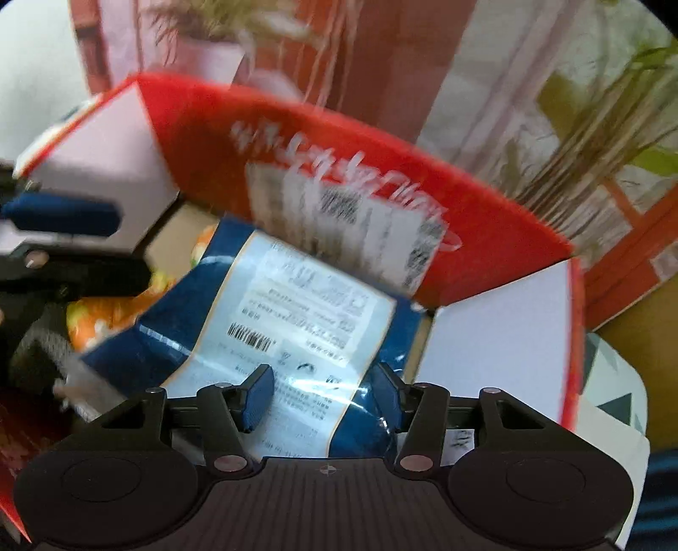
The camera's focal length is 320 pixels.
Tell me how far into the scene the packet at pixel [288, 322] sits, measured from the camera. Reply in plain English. Seen from the camera, the packet at pixel [288, 322] lies at a depth of 16.5 cm.
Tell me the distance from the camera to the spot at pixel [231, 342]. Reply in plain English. The spot at pixel [231, 342] appears at a camera distance of 15.0 cm.
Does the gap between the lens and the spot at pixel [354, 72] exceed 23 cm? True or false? True
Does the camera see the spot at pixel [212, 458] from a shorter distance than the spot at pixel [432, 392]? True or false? True
